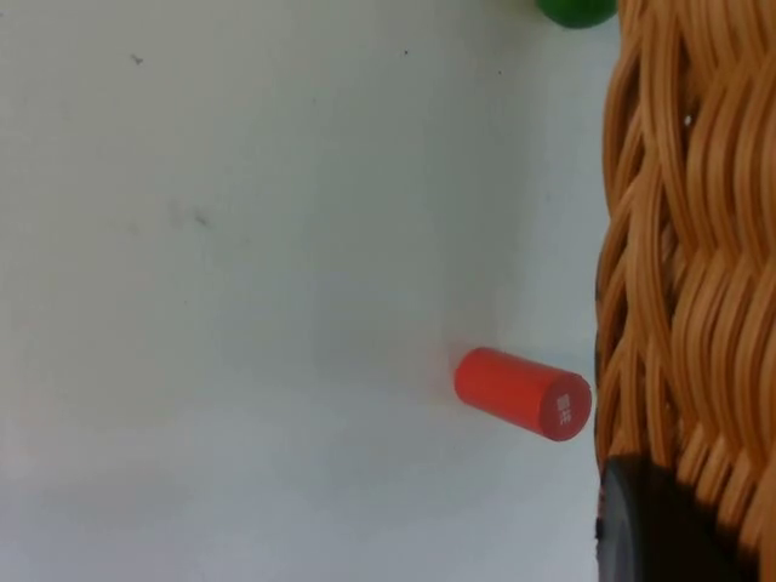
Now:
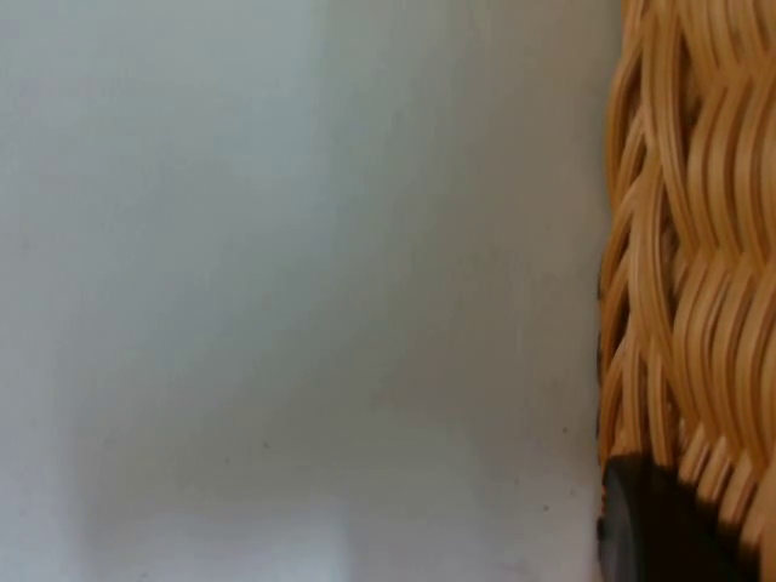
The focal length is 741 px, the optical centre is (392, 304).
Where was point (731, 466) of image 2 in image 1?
moved
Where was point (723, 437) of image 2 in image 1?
moved
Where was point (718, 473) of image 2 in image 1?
moved
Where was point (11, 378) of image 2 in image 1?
out of view
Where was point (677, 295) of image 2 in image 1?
moved
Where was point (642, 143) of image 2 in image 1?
moved
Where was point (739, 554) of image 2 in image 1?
on the gripper
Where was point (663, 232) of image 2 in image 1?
moved
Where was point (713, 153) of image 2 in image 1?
moved
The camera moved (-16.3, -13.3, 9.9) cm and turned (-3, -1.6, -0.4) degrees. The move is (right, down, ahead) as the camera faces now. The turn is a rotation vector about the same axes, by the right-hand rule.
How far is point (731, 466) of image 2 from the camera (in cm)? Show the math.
In image 1: it moved, so can't triangulate
Depth by eye ~ 9.5 cm
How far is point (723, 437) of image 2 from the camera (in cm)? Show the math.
In image 1: it moved, so can't triangulate
Depth by eye ~ 9.5 cm
